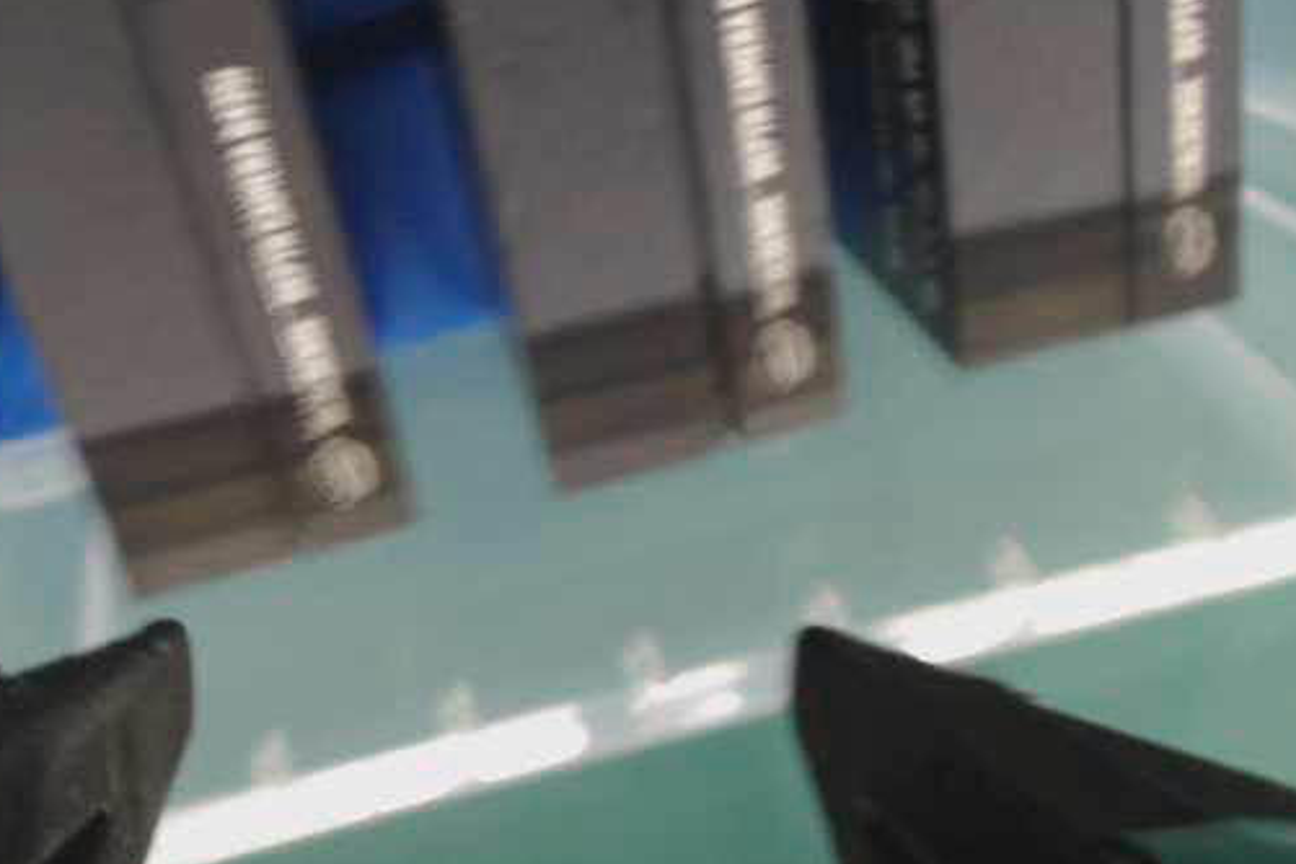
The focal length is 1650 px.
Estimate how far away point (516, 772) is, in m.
0.260
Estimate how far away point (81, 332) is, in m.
0.269
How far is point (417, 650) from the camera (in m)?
0.279
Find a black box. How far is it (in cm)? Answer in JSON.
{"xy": [128, 120], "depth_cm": 25.4}
